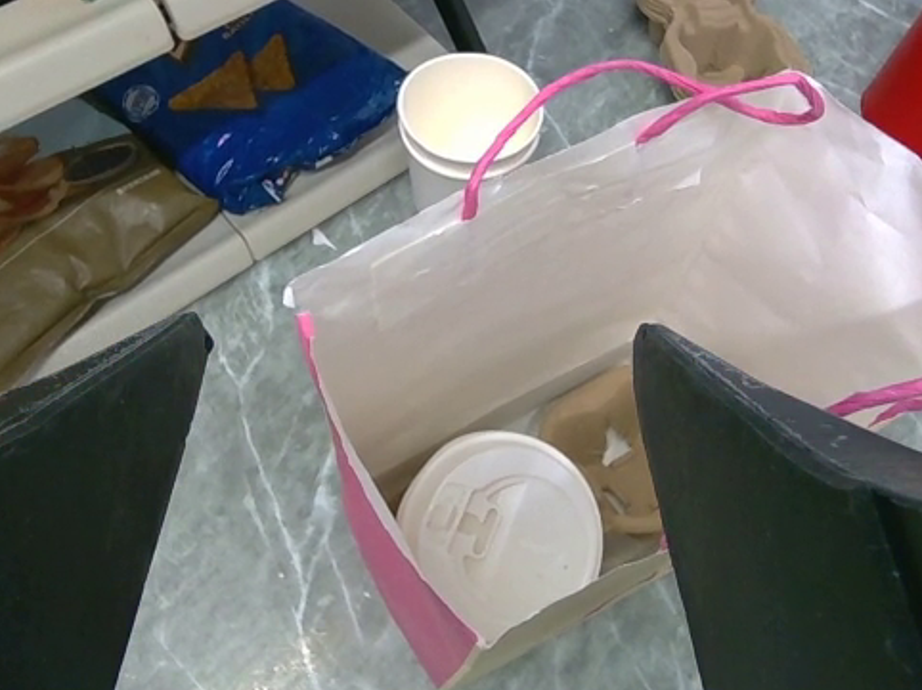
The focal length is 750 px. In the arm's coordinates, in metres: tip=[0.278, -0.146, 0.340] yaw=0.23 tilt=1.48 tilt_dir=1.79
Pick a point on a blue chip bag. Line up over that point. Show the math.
Blue chip bag: at (259, 100)
Going straight down, the gripper lands at: (418, 552)
Gap right in the image ≈ -0.123 m
Gap up in the image ≈ 0.320 m
Image right, in the arm's axes = (cos(yaw), sin(yaw)) = (cos(0.23), sin(0.23)) = (0.974, 0.228)
Image up, in the arm's axes = (-sin(yaw), cos(yaw)) = (-0.228, 0.974)
Move = gap right × image right + gap up × image up = -0.123 × (0.974, 0.228) + 0.320 × (-0.228, 0.974) = (-0.193, 0.284) m
Target = tip + move = (0.278, -0.146) + (-0.193, 0.284) = (0.085, 0.138) m
Distance to move = √((-0.193)² + 0.284²) = 0.343 m
Lined up to begin with (within 0.02 m)? 0.343 ≥ 0.02, so no
